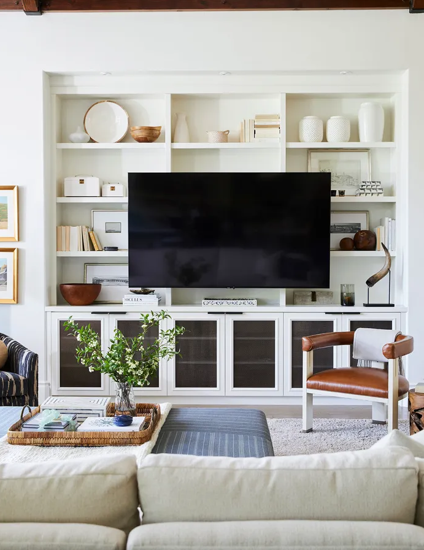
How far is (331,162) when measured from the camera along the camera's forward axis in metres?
5.24

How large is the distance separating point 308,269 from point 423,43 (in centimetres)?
208

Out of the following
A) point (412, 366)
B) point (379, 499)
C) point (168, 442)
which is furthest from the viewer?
point (412, 366)

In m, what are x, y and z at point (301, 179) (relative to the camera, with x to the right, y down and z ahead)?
(0.75, -0.80, 4.92)

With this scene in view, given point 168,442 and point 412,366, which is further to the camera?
point 412,366

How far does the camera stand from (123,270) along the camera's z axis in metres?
5.33

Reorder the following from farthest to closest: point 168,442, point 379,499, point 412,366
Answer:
point 412,366 > point 168,442 > point 379,499

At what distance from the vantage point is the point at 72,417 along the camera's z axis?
2785mm

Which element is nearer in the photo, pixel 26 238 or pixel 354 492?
pixel 354 492

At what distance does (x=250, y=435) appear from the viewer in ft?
8.70

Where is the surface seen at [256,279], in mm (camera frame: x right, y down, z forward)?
(380, 41, 4977)

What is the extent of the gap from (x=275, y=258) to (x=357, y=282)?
2.87ft

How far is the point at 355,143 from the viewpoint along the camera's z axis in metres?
5.01

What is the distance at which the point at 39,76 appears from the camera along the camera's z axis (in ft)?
16.1

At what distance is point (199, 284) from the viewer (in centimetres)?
499

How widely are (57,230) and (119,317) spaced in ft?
3.20

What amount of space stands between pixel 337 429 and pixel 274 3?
339 cm

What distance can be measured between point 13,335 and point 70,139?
5.79ft

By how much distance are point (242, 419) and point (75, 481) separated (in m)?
1.76

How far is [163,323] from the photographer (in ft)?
16.3

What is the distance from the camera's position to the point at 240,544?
113cm

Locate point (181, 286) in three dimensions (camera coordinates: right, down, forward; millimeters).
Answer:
(-260, 93, 4982)

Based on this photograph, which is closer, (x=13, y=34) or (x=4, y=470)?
(x=4, y=470)
